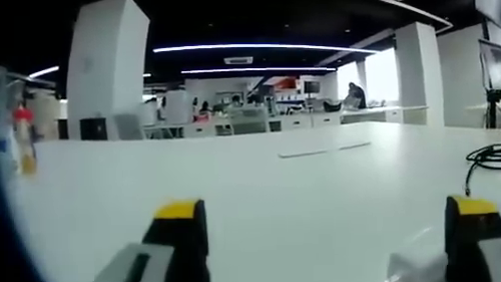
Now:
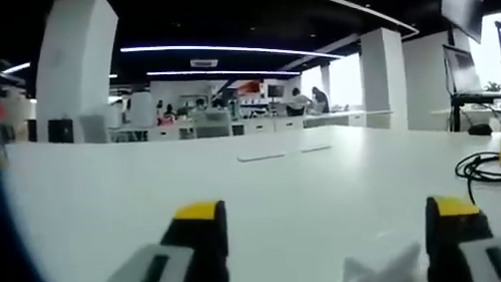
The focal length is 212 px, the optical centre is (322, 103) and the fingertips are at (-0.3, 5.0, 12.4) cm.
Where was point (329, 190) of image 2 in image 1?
[367, 186]
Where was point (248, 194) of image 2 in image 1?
[280, 190]
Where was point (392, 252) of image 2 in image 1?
[432, 248]
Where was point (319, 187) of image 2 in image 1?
[357, 183]
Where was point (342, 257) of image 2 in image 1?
[385, 253]
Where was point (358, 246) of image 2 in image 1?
[398, 242]
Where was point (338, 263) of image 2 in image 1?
[379, 259]
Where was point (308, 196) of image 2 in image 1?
[347, 192]
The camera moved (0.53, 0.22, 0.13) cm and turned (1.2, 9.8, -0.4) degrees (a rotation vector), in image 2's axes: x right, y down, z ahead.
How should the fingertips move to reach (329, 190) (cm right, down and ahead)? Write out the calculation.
Match in image 1: (367, 186)
Lens distortion: small
Corrected for the turn = (367, 186) rotated by (-1.2, -9.8, 0.4) degrees = (330, 190)
Parallax in x = 330 - 329 = 1 px, too small to triangulate
Depth ~ 32.4 cm
Right of the camera ~ 1.0 cm
Down from the camera ~ 14.1 cm
Offset = (right, down, depth) - fingertips = (1.0, 14.1, 32.4) - (-0.3, 5.0, 12.4) = (1.3, 9.1, 20.0) cm
Between the fingers? no
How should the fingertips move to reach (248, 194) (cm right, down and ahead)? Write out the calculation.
Match in image 1: (280, 190)
Lens distortion: too large to triangulate
Depth ~ 30.8 cm
Right of the camera ~ -12.1 cm
Down from the camera ~ 14.8 cm
Offset = (right, down, depth) - fingertips = (-12.1, 14.8, 30.8) - (-0.3, 5.0, 12.4) = (-11.8, 9.8, 18.4) cm
Between the fingers? no
